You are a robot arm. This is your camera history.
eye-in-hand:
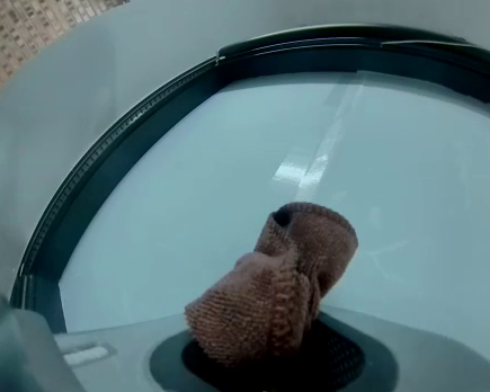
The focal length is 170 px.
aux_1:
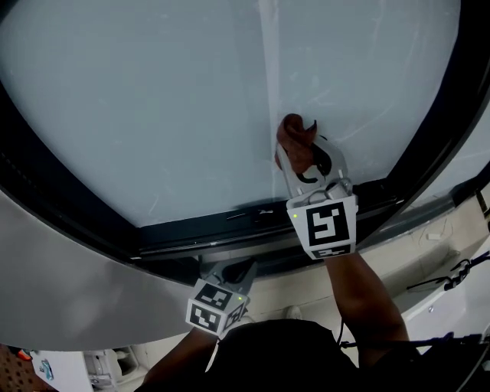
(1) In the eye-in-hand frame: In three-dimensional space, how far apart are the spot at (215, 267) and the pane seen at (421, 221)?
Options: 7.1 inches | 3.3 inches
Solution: 7.1 inches
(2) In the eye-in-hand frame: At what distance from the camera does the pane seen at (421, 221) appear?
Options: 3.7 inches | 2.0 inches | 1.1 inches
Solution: 3.7 inches
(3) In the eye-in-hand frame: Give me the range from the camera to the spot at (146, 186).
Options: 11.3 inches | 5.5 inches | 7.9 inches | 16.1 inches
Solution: 11.3 inches
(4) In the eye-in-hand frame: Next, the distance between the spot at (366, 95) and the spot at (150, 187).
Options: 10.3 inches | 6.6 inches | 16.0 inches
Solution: 16.0 inches
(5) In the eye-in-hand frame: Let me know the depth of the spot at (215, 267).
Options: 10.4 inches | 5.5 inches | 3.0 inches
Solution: 5.5 inches
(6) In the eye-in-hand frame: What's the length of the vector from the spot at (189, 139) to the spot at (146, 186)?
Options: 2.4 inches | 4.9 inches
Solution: 4.9 inches
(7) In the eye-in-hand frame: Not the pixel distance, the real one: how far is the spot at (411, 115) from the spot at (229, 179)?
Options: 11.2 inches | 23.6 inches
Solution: 11.2 inches
